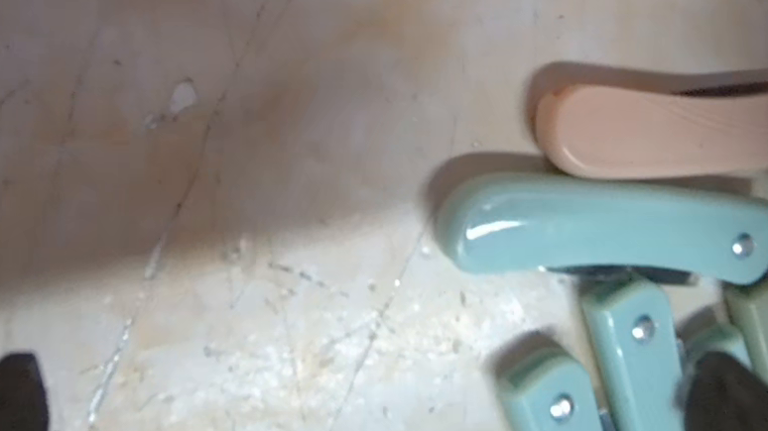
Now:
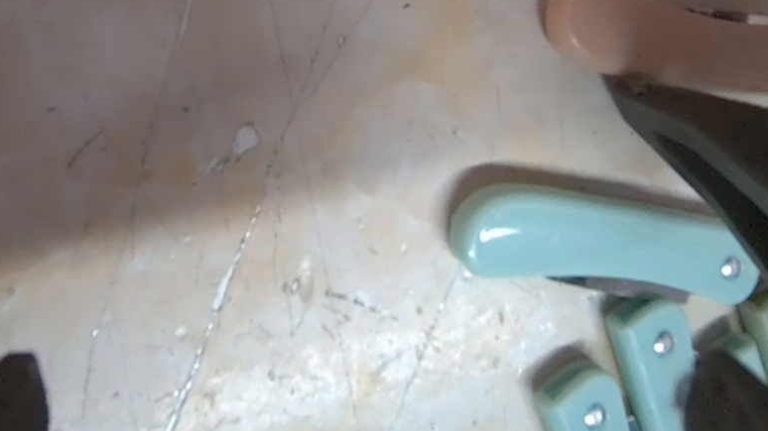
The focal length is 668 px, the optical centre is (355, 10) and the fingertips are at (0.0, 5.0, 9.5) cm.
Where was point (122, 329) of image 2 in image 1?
[44, 294]
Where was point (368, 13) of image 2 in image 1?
out of view
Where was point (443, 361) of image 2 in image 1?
[397, 342]
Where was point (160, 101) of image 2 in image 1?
[89, 52]
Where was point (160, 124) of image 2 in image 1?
[89, 77]
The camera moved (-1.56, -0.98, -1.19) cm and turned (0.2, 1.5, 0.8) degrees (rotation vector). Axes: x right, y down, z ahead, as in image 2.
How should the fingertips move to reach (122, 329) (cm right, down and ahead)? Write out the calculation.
In image 1: (44, 294)
Lens distortion: small
Corrected for the turn = (44, 294) rotated by (-0.2, -1.5, -0.8) degrees = (26, 305)
Disparity in x = 26 − 122 = -96 px
Pixels from centre = 26 − 355 = -329 px
Depth = (focal length × move right − pixels from centre × move ahead) ÷ disparity = (668 × (-1.56) − (-329) × (-1.19)) ÷ (-96) = (-1042.08 − 391.51) ÷ (-96) = -1433.59 ÷ (-96) = 14.9 cm
Right of the camera ≈ -5.2 cm
Down from the camera ≈ 6.7 cm
Offset = (right, down, depth) − fingertips = (-5.2, 6.7, 14.9) − (0.0, 5.0, 9.5) = (-5.2, 1.7, 5.4) cm
Between the fingers? no
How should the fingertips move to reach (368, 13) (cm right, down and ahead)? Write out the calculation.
In image 1: out of view, so can't triangulate
Depth ≈ 17.0 cm
Right of the camera = (x − centre x) × depth ÷ focal length = (368 − 355) × 17.0 ÷ 668 = 0.3 cm
Down from the camera = (y − centre y) × depth ÷ focal length = (13 − 10) × 17.0 ÷ 668 = 0.1 cm
Offset = (right, down, depth) − fingertips = (0.3, 0.1, 17.0) − (0.0, 5.0, 9.5) = (0.3, -4.9, 7.5) cm
Between the fingers? no
